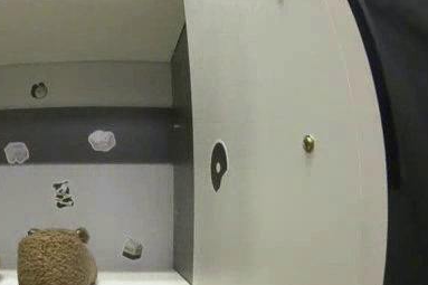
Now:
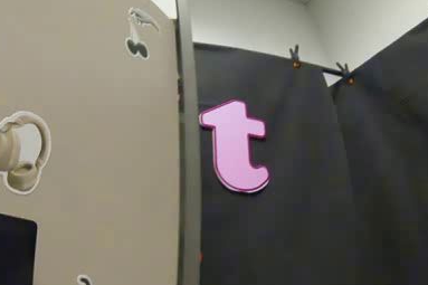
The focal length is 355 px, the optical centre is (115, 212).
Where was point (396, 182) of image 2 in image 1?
[398, 84]
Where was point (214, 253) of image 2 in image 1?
hidden
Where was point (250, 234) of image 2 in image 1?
hidden
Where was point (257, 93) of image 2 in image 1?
hidden
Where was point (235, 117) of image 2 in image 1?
hidden
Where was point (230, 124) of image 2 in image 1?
hidden
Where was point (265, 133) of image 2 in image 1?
hidden
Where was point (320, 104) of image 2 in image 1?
hidden
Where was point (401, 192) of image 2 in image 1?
[404, 93]
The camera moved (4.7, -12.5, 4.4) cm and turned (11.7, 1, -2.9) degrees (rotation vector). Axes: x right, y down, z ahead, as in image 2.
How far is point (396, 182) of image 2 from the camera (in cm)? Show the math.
In image 1: (398, 84)
Lens distortion: too large to triangulate
Depth ≈ 74.0 cm
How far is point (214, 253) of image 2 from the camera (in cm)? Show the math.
In image 1: hidden, so can't triangulate
Depth ≈ 84.3 cm
